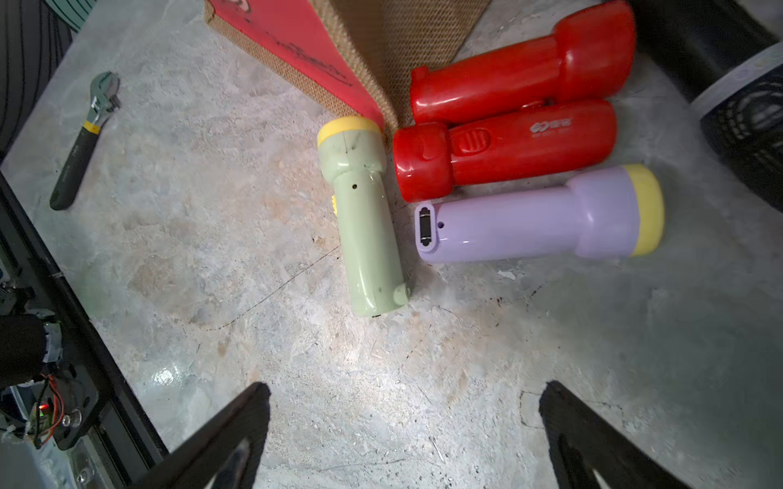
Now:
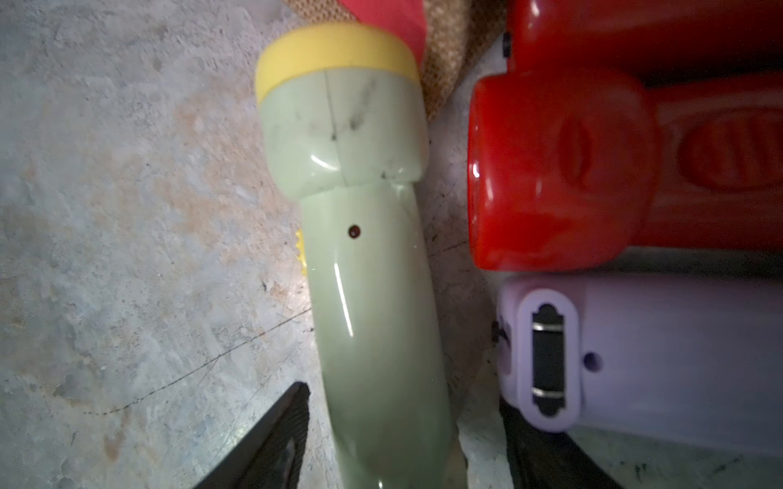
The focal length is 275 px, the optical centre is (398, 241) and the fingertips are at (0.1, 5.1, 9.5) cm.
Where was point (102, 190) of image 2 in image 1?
[228, 203]
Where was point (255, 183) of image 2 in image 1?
[309, 189]
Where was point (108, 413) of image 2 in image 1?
[221, 327]
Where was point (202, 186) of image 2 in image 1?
[282, 194]
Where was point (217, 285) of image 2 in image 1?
[288, 243]
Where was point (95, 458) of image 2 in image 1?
[211, 357]
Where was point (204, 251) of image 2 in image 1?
[282, 226]
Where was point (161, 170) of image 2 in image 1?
[260, 189]
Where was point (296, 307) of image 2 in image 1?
[329, 247]
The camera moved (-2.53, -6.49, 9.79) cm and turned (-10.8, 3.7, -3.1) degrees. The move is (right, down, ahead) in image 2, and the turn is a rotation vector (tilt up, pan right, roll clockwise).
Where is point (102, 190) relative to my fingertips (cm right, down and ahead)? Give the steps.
Match in image 1: (228, 203)
Lens distortion: small
Without the rotation = (228, 203) rotated by (10.8, -3.7, 3.1) degrees = (197, 134)
Disparity in x = 197 - 102 = 95 px
Pixels from centre = 197 - 398 = -201 px
Depth = (focal length * move right - pixels from centre * move ahead) / disparity = (275 * (-2.53) - (-201) * 9.79) / 95 = (-695.75 - (-1967.79)) / 95 = 1272.04 / 95 = 13.4 cm
Right of the camera ~ -14.5 cm
Down from the camera ~ -2.3 cm
Offset = (right, down, depth) - fingertips = (-14.5, -2.3, 13.4) - (0.1, 5.1, 9.5) = (-14.6, -7.4, 3.9) cm
Between the fingers? no
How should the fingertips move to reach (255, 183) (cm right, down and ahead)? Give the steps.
Match in image 1: (309, 189)
Lens distortion: small
Without the rotation = (309, 189) rotated by (10.8, -3.7, 3.1) degrees = (288, 125)
Disparity in y = 125 - 183 = -58 px
Pixels from centre = 125 - 241 = -116 px
Depth = (focal length * move down - pixels from centre * move ahead) / disparity = (275 * (-6.49) - (-116) * 9.79) / (-58) = (-1784.75 - (-1135.64)) / (-58) = -649.11 / (-58) = 11.2 cm
Right of the camera = (x - centre x) * depth / focal length = (255 - 398) * 11.2 / 275 = -5.8 cm
Down from the camera = (y - centre y) * depth / focal length = (183 - 241) * 11.2 / 275 = -2.4 cm
Offset = (right, down, depth) - fingertips = (-5.8, -2.4, 11.2) - (0.1, 5.1, 9.5) = (-5.9, -7.5, 1.7) cm
Between the fingers? no
